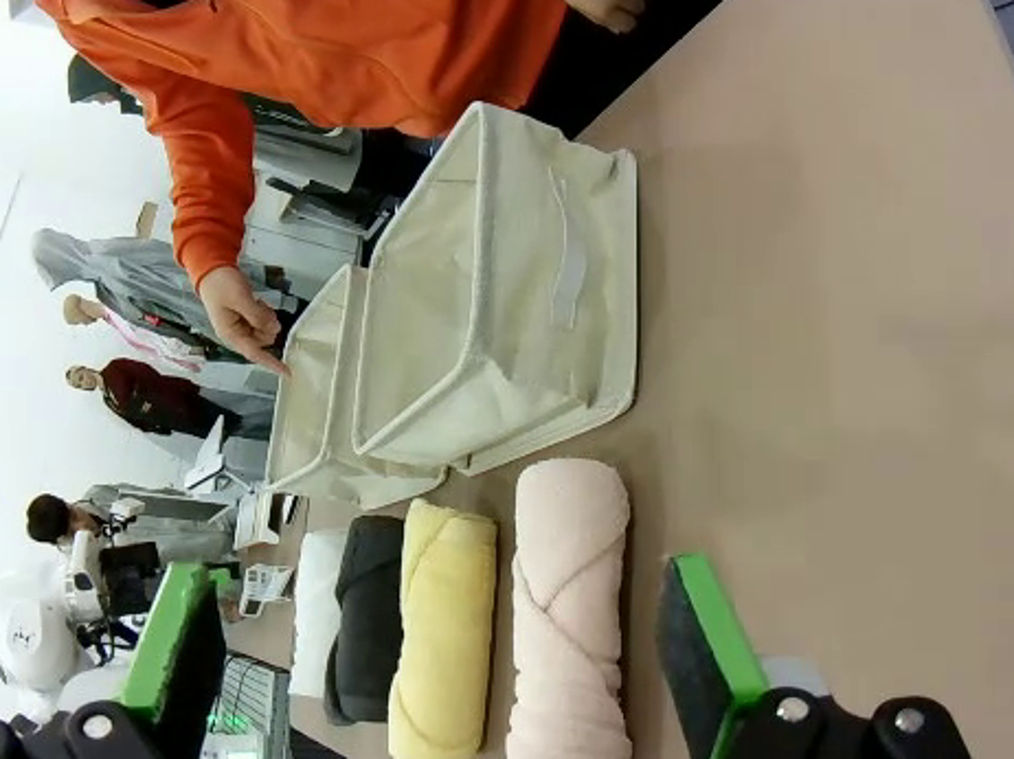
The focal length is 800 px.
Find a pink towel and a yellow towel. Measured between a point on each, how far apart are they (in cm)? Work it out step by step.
Pink towel: pixel (569, 744), depth ≈ 43.2 cm
Yellow towel: pixel (451, 547), depth ≈ 63.9 cm
Gap in the image plane ≈ 10.5 cm
Depth gap = 63.9 - 43.2 = 20.7 cm
Straight-line distance = √(gap in the image plane² + depth gap²) = √(10.5² + 20.7²) = 23.2 cm
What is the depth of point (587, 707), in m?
0.441
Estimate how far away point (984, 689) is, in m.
0.256
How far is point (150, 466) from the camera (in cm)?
523.3
